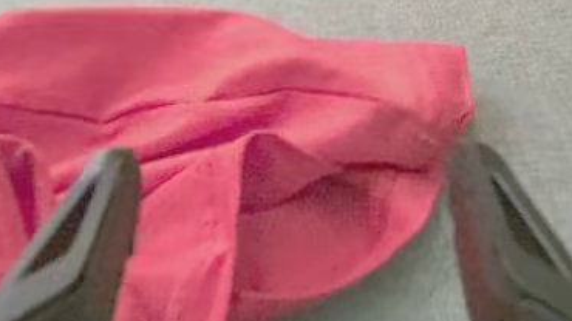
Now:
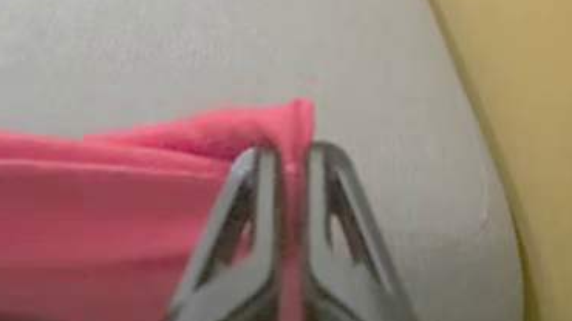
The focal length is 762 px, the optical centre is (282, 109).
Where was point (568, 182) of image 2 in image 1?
out of view
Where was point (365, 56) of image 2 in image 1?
out of view
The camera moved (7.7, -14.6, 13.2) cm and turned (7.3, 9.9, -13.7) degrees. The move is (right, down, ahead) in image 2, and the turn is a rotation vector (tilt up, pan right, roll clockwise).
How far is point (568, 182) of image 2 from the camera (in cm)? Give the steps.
Match in image 1: out of view, so can't triangulate
Estimated depth ≈ 47.3 cm
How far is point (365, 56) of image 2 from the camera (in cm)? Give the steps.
Match in image 1: out of view, so can't triangulate
Estimated depth ≈ 61.3 cm
